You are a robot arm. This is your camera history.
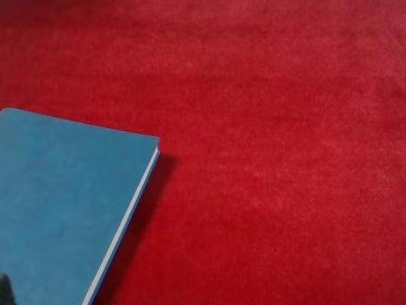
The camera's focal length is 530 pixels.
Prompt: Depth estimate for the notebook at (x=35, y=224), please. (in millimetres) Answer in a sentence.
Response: The notebook at (x=35, y=224) lies at roughly 410 millimeters from the camera.

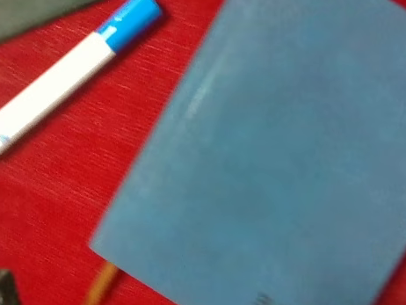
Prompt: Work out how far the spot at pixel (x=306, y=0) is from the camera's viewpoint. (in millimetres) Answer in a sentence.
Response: The spot at pixel (x=306, y=0) appears at a camera distance of 307 millimeters.

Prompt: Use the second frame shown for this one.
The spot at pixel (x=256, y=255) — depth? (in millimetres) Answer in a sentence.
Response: The depth at the spot at pixel (x=256, y=255) is 310 millimeters.

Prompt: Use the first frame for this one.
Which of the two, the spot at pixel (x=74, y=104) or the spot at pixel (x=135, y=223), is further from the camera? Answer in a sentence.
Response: Between the spot at pixel (x=74, y=104) and the spot at pixel (x=135, y=223), the more distant from the lens is the spot at pixel (x=74, y=104).

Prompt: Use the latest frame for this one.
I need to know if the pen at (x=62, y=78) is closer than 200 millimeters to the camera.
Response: No.

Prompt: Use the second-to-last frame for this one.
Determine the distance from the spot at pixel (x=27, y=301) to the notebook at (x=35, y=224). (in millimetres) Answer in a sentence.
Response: The spot at pixel (x=27, y=301) and the notebook at (x=35, y=224) are 64 millimeters apart.

